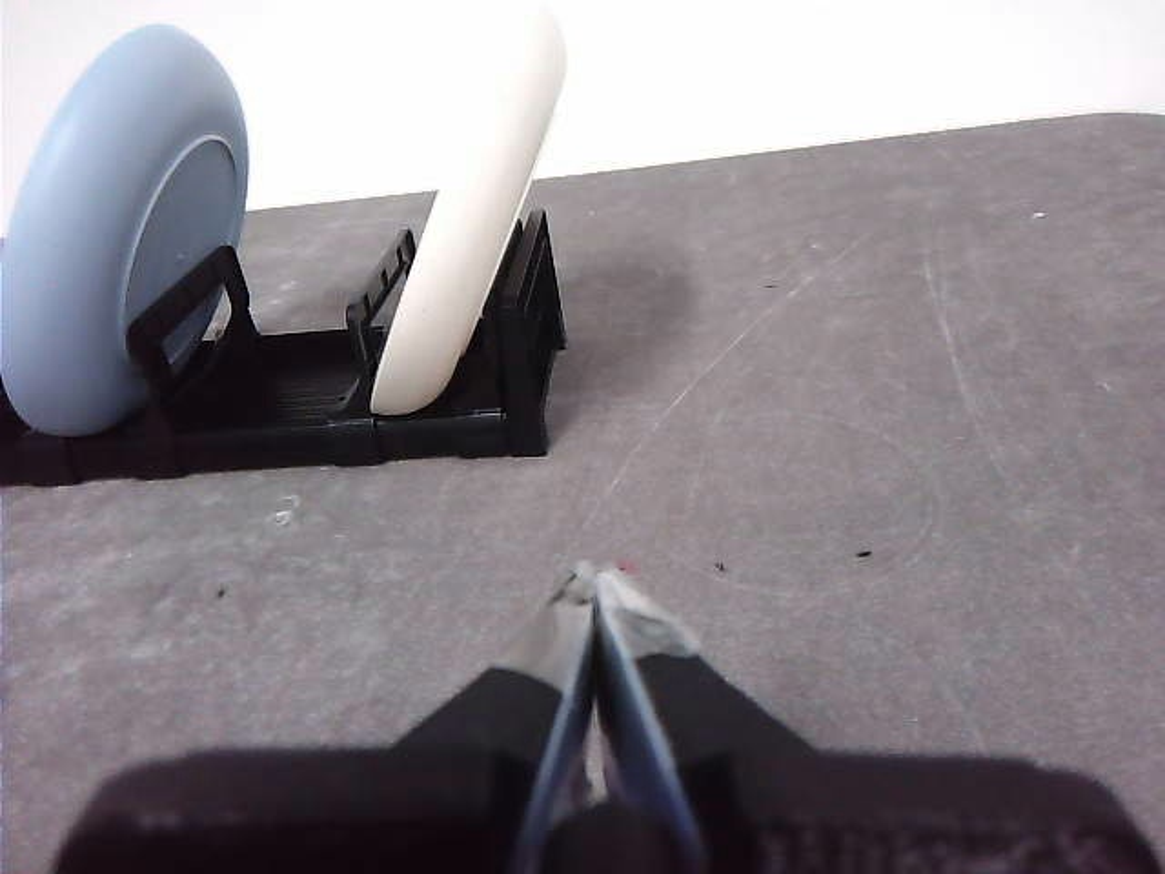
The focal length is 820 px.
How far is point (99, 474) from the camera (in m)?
0.402
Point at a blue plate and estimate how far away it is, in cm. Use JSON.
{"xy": [135, 182], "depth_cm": 32.3}
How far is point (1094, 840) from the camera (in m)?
0.054
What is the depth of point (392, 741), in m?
0.255
